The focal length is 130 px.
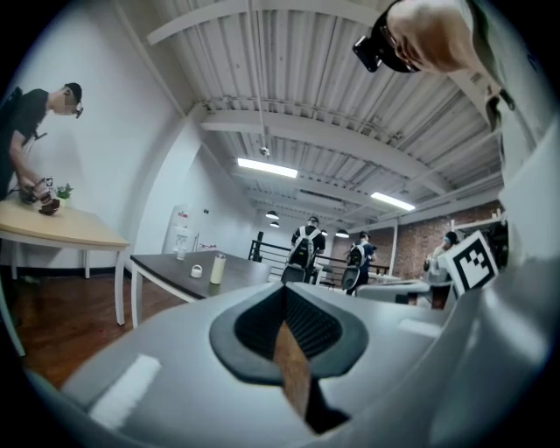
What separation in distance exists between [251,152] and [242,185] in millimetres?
1955

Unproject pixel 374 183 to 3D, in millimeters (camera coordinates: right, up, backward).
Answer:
(2262, 973, -2771)

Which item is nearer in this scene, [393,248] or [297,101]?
[297,101]

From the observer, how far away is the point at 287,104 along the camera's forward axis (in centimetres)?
146.0

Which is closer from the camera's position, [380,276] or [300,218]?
[380,276]

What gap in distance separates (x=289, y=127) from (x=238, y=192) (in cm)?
328.9

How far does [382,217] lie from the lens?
12.228 ft

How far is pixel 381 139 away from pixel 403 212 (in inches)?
99.23

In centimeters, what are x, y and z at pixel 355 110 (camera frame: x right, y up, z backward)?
(99.9, 151.6, -131.6)

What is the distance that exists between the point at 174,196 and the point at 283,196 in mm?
3490

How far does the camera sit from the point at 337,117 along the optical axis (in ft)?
4.97

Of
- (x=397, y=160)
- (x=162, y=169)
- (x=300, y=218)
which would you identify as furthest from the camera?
(x=300, y=218)

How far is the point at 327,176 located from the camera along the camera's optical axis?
3066 millimetres

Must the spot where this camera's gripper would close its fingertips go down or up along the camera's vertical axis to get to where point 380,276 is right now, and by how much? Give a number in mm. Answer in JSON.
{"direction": "down", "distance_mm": 1186}

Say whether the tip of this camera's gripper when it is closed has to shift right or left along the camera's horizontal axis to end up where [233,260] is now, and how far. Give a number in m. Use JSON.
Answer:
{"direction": "left", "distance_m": 0.532}

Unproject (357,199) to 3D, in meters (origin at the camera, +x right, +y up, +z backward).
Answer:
(2.118, 0.645, -3.358)

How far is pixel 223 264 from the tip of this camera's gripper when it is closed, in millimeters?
661

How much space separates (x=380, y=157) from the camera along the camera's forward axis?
1591 mm

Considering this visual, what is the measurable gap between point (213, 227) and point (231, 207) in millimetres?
1047

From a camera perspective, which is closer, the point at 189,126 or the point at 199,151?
the point at 189,126

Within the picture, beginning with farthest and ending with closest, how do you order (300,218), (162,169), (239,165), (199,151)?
(300,218) > (239,165) > (199,151) > (162,169)

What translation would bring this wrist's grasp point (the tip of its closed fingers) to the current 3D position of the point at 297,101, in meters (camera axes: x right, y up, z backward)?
(0.206, 1.712, -1.314)

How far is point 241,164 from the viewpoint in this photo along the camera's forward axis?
2315mm

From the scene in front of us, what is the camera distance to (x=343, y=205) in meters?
3.94

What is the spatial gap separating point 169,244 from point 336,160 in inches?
136.68

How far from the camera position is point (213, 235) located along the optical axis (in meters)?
3.51

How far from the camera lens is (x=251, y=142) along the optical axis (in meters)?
2.44
